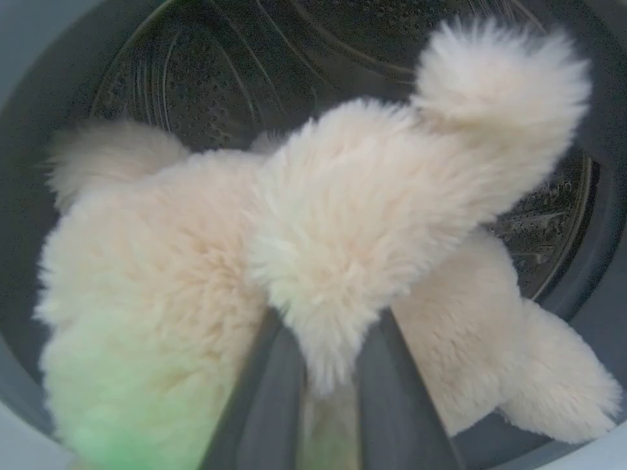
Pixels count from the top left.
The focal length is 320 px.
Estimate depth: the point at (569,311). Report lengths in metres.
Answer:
0.199 metres.
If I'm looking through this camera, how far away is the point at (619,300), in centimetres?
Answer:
16.1 centimetres.
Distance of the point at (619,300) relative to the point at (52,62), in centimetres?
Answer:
26.7 centimetres.
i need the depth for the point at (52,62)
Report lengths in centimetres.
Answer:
8.6 centimetres.
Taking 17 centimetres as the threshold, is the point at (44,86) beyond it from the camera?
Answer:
No.
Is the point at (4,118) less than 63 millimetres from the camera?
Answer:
No.
